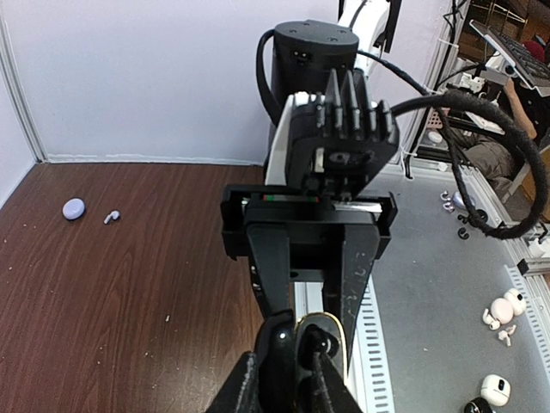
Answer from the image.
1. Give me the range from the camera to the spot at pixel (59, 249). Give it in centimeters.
Approx. 42.7 cm.
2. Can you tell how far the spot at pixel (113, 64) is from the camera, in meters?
Approx. 0.497 m.
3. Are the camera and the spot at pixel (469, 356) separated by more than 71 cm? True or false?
False.
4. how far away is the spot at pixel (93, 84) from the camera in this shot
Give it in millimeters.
Approx. 524 mm.
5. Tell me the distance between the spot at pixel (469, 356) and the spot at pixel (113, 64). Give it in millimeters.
Approx. 875 mm.
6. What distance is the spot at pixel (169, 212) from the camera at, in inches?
Approx. 20.4 in.
